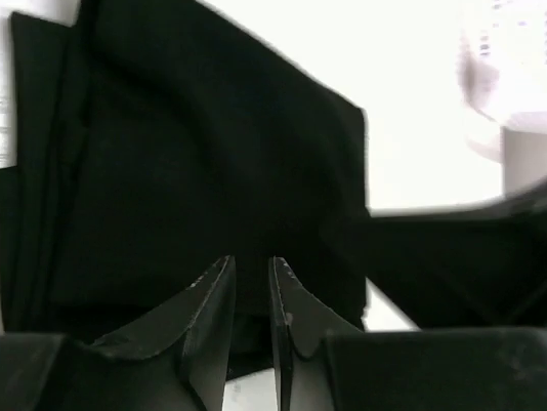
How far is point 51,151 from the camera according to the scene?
0.146 meters

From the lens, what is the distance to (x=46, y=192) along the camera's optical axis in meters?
0.144

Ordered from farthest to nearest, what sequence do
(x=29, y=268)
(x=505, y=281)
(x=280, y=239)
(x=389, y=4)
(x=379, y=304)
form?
(x=389, y=4)
(x=379, y=304)
(x=280, y=239)
(x=505, y=281)
(x=29, y=268)

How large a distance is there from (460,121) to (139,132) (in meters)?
0.431

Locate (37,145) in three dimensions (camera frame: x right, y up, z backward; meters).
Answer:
(-0.086, 0.022, -0.143)

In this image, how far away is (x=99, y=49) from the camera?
6.18 inches

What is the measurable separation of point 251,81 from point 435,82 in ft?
0.973

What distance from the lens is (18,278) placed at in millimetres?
136

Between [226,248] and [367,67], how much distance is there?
0.208m

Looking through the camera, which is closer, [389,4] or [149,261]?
[149,261]

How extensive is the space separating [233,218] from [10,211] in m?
0.098

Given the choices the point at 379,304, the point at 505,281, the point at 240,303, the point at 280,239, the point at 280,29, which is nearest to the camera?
the point at 505,281

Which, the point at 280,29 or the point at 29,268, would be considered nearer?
the point at 29,268

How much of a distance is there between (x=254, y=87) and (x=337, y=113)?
73mm

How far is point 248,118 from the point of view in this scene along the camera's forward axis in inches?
8.33

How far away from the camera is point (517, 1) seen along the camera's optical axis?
476 millimetres

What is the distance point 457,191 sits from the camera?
1.563ft

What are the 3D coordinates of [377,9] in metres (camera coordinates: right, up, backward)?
(0.087, 0.163, -0.341)

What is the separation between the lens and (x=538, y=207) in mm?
156

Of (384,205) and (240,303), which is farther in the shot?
(384,205)

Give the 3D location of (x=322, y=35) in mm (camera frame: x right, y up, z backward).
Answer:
(34, 118, -282)

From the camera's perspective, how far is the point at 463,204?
19.33 inches

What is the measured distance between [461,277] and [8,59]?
0.631ft
